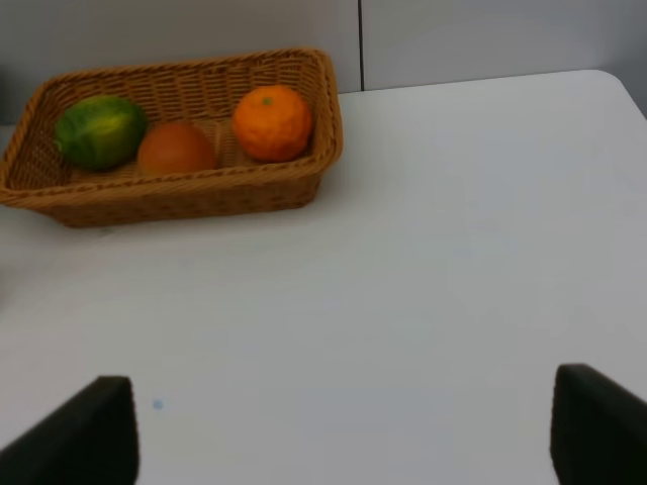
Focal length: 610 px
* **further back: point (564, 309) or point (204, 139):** Point (204, 139).
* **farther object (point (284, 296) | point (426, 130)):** Point (426, 130).
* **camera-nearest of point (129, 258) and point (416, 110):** Point (129, 258).
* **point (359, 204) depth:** 573mm.
